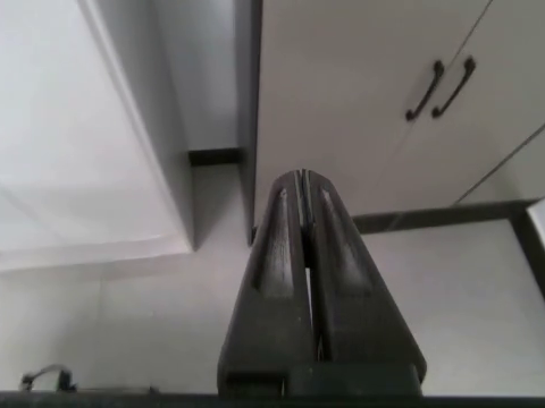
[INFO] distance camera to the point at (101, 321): 92.5 cm
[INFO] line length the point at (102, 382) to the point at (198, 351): 23.0 cm
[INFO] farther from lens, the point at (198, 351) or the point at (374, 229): The point at (374, 229)
